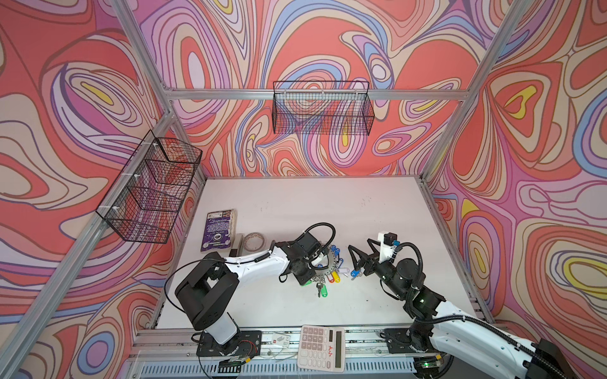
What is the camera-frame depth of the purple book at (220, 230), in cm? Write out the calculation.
Real size ≈ 14.0 cm
Edges: (204, 229), (235, 231)
Apparent size = √((235 − 204)² + (231 − 229)²) = 31 px
Focal length ≈ 230 px
Depth = focal length × real size ÷ apparent size = 230 × 14.0 ÷ 31 = 103.9 cm
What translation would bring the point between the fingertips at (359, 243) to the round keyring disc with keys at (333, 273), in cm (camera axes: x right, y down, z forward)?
-7.3, 13.9, 11.6
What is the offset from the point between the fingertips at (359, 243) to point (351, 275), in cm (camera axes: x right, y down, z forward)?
-0.6, 14.8, 11.7
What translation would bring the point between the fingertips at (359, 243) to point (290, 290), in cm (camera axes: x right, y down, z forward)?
-24.0, 18.9, 7.7
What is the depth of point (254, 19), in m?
0.764
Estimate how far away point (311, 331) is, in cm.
75.7
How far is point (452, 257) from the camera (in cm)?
97.8
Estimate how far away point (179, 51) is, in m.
0.817
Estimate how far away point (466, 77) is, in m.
0.905
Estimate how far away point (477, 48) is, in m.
0.830
